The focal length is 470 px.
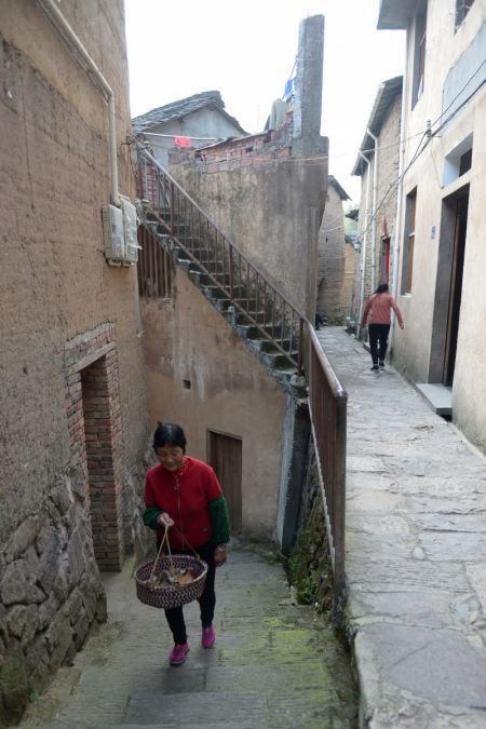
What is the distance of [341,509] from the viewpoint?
2.77 metres

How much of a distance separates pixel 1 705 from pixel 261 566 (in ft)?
14.7

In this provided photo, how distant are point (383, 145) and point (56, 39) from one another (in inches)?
399

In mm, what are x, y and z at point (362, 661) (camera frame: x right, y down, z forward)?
(584, 1453, 2283)

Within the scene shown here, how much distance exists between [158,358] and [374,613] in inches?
241

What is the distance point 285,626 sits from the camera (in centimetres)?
331

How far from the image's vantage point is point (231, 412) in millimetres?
7484

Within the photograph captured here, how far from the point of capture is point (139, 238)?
776 centimetres

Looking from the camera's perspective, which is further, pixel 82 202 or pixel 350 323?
pixel 350 323

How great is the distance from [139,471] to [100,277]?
2605 mm

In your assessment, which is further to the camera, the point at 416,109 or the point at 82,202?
the point at 416,109

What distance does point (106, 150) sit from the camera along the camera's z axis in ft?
16.1

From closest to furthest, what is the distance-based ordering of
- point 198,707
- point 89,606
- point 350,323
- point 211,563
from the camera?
point 198,707, point 211,563, point 89,606, point 350,323

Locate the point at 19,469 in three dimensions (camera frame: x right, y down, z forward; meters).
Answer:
(-1.36, 0.64, 2.84)

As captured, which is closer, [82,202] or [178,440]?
[178,440]

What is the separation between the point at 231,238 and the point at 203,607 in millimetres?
5724

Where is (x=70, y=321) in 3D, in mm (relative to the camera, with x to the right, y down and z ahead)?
(-1392, -349, 3771)

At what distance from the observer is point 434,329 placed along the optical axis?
688cm

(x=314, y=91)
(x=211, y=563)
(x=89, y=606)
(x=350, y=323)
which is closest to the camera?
(x=211, y=563)

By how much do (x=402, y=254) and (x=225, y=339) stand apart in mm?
3984

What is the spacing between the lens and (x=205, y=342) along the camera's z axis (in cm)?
758

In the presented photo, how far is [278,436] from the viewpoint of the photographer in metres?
7.05

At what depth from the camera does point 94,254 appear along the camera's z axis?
14.6 feet
